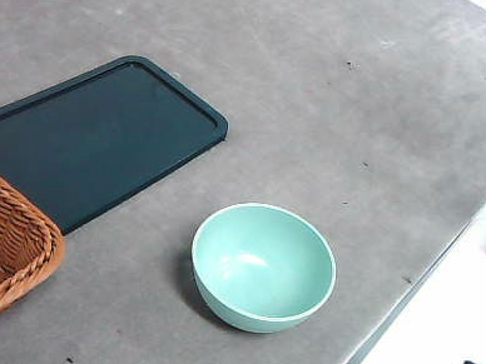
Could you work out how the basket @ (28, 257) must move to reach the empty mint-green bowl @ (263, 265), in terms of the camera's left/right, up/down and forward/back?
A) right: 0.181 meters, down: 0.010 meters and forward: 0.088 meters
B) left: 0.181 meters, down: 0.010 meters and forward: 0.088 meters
A) right: 0.181 meters, down: 0.010 meters and forward: 0.088 meters
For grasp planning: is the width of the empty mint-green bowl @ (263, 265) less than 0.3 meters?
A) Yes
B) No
A) Yes
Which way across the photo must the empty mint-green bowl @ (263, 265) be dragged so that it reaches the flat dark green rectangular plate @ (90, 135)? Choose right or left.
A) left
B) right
A) left
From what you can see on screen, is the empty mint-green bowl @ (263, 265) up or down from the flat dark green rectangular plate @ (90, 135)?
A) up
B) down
B) down
